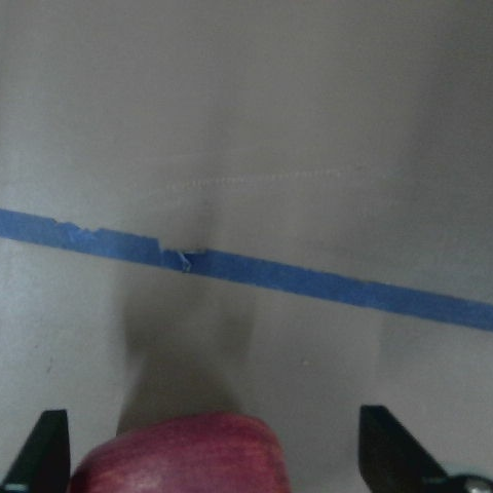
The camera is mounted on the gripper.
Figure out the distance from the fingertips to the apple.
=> 0.8 inches.
